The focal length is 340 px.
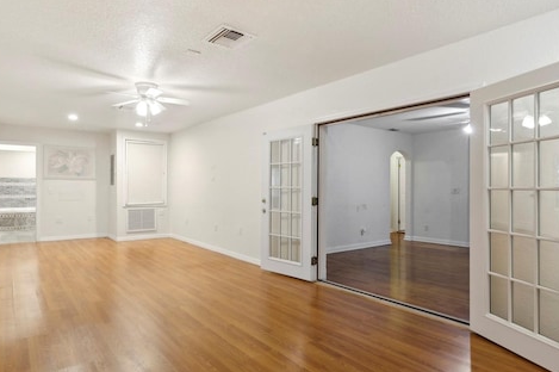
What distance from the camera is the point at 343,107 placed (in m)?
4.24

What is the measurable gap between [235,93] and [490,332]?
386 cm

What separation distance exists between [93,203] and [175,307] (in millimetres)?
5683

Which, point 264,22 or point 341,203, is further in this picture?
point 341,203

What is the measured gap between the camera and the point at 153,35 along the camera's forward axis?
2885mm

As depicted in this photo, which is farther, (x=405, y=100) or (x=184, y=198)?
(x=184, y=198)

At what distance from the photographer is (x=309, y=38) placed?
3.09 m

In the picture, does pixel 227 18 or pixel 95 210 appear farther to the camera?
pixel 95 210

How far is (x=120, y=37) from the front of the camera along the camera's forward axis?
289cm

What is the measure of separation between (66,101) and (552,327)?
611 cm

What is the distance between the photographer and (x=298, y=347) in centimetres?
265

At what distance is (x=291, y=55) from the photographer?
3.45 metres

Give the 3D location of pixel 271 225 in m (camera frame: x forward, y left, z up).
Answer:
(5.09, 0.15, -0.60)

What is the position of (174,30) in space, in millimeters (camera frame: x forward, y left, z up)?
(2818, 894, 1311)

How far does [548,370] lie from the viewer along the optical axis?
2437 mm

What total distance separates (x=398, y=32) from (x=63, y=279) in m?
4.82

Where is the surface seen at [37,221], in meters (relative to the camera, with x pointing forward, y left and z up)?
(7.05, 5.35, -0.78)

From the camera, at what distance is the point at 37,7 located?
237 cm

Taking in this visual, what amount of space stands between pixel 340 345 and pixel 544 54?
2722 mm

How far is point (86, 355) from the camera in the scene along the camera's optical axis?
2370 millimetres

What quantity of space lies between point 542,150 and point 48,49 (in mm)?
4211

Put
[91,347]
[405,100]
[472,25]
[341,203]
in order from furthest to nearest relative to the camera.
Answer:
[341,203], [405,100], [472,25], [91,347]

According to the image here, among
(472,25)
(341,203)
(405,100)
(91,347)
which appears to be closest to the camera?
(91,347)
